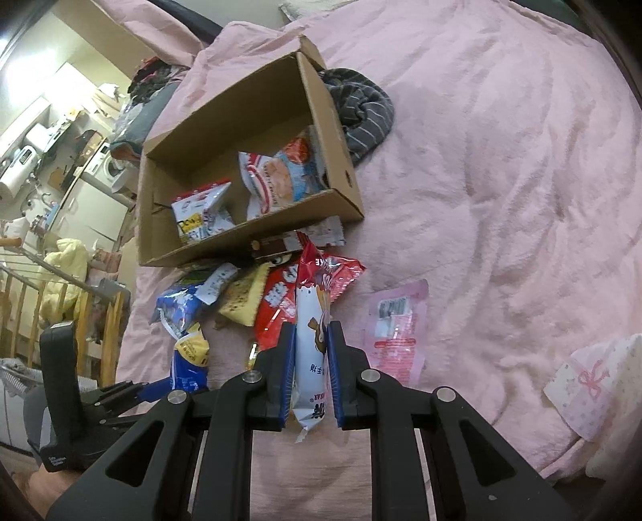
Estimate depth: the spot at column 516, row 302. No need to be exact. Spell it out.
Answer:
six inches
Depth of the spot at column 165, row 123 from the viewer? No need to be exact. Spell it out.
Answer:
twenty inches
how far the spot at column 165, row 123 from the spot at column 165, row 264
No need to be exact. Spell it out.
Answer:
nineteen inches
Tell me how far it is between the spot at column 475, row 328 and the spot at column 188, row 379. No need to be exact. Spell it out.
Answer:
ten inches
Checking: how far is the spot at column 474, row 143 from my camera right now? No need to be exact. Spell it out.
Answer:
eight inches
Distance of the spot at column 165, row 264 from the lens? No need to be exact. Spell it out.
Answer:
twelve inches
